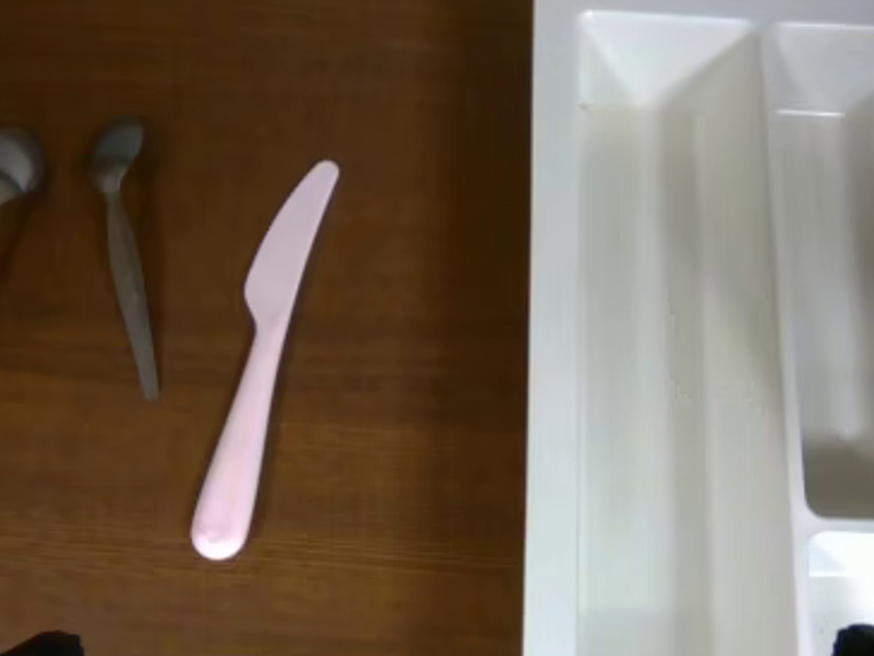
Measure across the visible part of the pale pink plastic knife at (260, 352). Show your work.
Physical span ≈ 16.5 cm
Edges: (209, 559), (305, 176)
Span in the image = √((305 − 209)² + (559 − 176)²) = 395 px
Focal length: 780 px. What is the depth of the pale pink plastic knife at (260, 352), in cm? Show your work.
Depth = focal length × physical span ÷ span in the image = 780 × 16.5 ÷ 395 = 32.6 cm
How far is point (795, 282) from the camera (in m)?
0.334
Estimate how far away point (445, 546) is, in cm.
30.5
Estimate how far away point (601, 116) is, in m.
0.347
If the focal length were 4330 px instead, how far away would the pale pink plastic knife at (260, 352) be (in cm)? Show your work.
Depth = focal length × physical span ÷ span in the image = 4330 × 16.5 ÷ 395 = 180.9 cm
